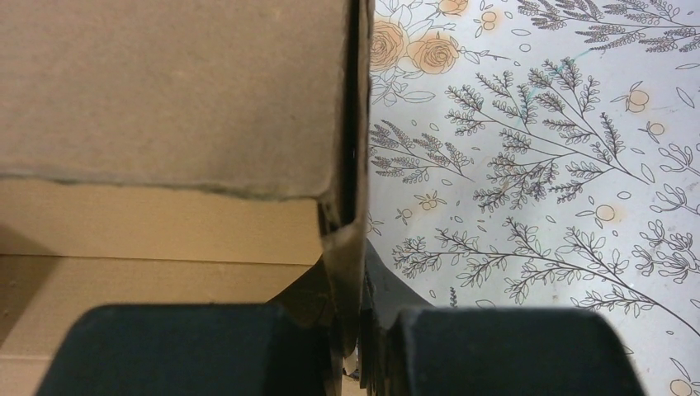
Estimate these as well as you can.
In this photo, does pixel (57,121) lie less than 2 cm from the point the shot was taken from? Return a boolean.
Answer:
false
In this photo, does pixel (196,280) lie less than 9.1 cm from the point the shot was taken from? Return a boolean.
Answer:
false
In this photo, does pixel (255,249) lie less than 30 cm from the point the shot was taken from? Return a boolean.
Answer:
true
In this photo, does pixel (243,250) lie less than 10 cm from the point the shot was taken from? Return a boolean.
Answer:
false
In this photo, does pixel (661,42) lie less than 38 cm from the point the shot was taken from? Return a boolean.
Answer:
true
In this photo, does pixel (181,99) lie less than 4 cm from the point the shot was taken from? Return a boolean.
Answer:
false
